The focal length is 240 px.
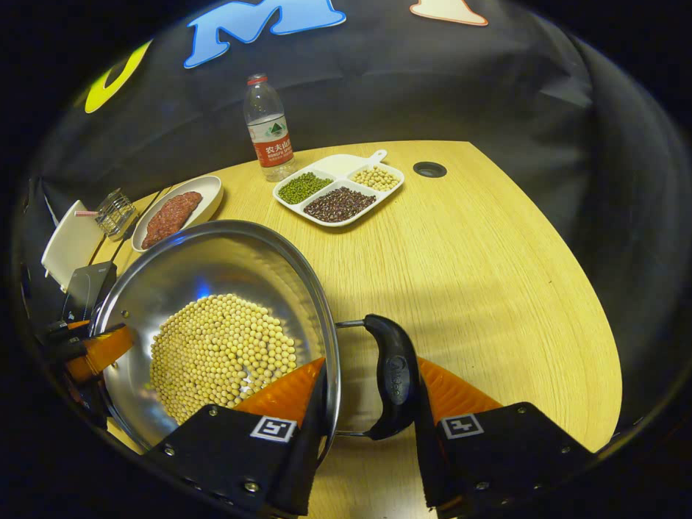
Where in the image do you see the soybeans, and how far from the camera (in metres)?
(221,351), 0.180 metres

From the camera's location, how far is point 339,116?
1.305 feet

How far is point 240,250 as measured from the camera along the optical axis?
0.656ft

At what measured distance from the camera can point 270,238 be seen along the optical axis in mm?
176

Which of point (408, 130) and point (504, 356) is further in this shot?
point (408, 130)

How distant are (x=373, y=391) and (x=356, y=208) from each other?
8.71 inches

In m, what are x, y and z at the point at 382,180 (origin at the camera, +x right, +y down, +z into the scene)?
(0.050, -0.127, 0.313)

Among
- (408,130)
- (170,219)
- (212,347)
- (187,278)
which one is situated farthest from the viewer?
(408,130)

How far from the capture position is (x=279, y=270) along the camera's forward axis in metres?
0.184

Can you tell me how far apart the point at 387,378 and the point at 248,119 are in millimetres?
407

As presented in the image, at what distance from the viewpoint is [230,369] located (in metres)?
0.167

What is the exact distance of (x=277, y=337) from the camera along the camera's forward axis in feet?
0.610

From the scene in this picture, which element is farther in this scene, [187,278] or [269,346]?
[187,278]

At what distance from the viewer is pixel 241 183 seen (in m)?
0.409

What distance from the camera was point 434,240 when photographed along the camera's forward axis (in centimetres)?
24.0

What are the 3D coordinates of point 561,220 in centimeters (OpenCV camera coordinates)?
(57.0, -12.3, 42.5)

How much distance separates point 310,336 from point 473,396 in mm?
123

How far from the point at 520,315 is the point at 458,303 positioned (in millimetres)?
63
